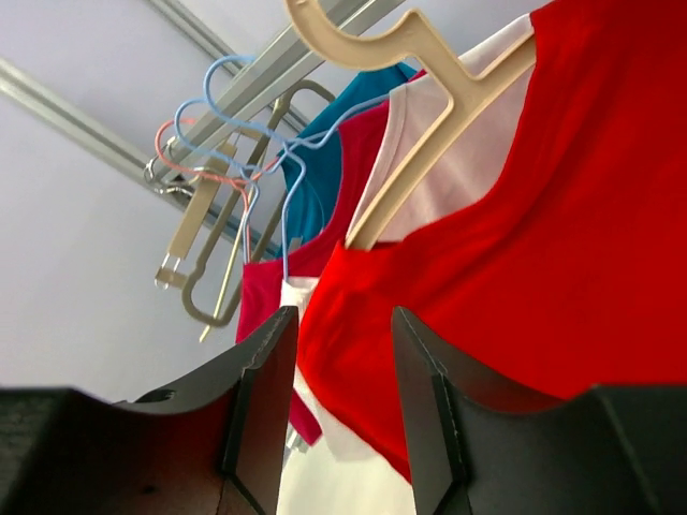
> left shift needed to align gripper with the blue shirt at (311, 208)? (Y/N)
Y.
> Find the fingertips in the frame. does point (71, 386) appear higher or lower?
Lower.
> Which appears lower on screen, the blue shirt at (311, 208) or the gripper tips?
The gripper tips.
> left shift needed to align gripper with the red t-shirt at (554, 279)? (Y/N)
N.
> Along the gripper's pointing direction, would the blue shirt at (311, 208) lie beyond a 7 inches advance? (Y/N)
Y.
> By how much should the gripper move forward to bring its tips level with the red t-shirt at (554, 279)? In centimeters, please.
9.8
